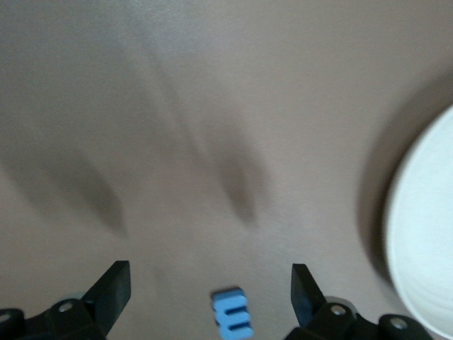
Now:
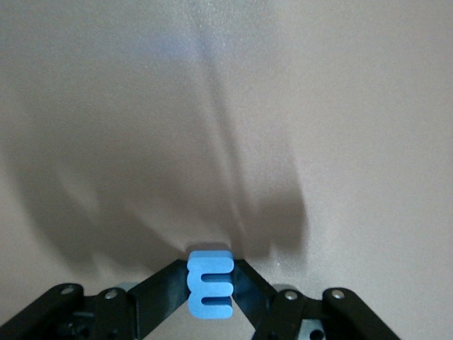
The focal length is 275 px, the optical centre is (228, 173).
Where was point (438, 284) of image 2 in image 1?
[361, 287]
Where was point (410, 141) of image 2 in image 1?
[315, 196]
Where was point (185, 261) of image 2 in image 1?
on the gripper
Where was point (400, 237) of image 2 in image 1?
[326, 261]
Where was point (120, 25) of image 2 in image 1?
[96, 164]
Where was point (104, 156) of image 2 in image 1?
[102, 251]
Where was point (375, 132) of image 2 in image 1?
[289, 195]
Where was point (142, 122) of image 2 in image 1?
[124, 223]
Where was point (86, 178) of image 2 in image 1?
[93, 268]
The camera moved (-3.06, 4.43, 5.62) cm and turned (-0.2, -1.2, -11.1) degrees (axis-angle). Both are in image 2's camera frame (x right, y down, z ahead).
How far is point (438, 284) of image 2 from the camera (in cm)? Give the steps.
In image 1: (361, 287)
Lens distortion: small
Without the rotation = (361, 287) rotated by (0.2, 1.2, 11.1) degrees = (343, 311)
Parallax in x = 343 − 438 = -95 px
Pixels from centre = 343 − 228 = 115 px
Depth = (focal length × move right − pixels from centre × move ahead) / parallax = (275 × (-3.06) − 115 × 5.62) / (-95) = (-841.5 − 646.3) / (-95) = -1487.8 / (-95) = 15.7 cm
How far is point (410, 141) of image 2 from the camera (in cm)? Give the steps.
In image 1: (315, 196)
Lens distortion: small
Without the rotation = (315, 196) rotated by (0.2, 1.2, 11.1) degrees = (315, 212)
Parallax in x = 315 − 410 = -95 px
Pixels from centre = 315 − 228 = 87 px
Depth = (focal length × move right − pixels from centre × move ahead) / parallax = (275 × (-3.06) − 87 × 5.62) / (-95) = (-841.5 − 488.94) / (-95) = -1330.44 / (-95) = 14.0 cm
